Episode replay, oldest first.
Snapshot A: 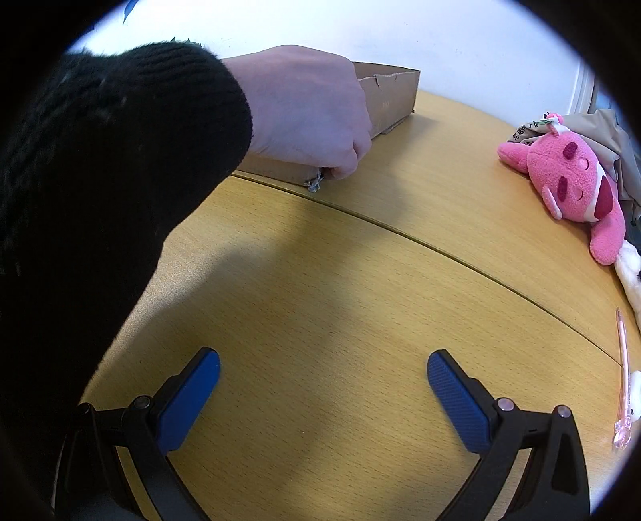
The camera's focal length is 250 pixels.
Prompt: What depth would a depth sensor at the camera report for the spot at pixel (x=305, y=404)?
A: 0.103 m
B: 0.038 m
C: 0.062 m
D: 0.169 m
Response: A

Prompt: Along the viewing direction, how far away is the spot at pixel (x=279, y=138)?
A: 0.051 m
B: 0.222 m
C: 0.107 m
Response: C

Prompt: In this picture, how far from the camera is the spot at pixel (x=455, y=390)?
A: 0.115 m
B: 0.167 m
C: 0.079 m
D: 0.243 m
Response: C

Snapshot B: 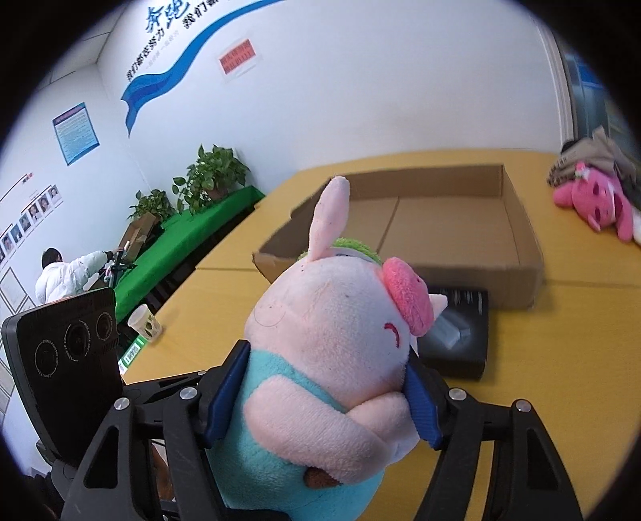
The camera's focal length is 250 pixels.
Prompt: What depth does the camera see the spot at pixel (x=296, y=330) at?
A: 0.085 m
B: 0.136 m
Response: A

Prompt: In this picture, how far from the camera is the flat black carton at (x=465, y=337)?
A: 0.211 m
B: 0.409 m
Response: A

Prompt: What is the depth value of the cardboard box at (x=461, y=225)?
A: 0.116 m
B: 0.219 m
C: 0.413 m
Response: C

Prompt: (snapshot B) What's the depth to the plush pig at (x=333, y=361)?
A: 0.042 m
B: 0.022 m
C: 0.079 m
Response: C

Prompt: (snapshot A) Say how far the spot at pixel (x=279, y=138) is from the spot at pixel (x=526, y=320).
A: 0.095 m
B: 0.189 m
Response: B

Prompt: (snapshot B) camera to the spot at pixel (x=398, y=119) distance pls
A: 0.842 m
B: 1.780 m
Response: A

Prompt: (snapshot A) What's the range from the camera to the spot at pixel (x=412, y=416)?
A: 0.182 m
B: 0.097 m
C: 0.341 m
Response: B

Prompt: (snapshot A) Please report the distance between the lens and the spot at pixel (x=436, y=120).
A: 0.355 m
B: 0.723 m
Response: A

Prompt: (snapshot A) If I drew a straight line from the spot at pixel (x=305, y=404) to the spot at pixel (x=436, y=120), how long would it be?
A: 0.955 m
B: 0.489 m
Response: B

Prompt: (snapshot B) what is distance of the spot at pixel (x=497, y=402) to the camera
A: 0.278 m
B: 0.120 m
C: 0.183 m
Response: C

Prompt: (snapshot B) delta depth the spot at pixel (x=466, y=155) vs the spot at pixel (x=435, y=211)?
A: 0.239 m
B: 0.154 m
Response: A

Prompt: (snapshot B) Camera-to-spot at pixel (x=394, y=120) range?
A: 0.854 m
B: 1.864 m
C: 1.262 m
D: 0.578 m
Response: A

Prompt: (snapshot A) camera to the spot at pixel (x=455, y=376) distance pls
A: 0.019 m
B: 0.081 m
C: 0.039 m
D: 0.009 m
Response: B

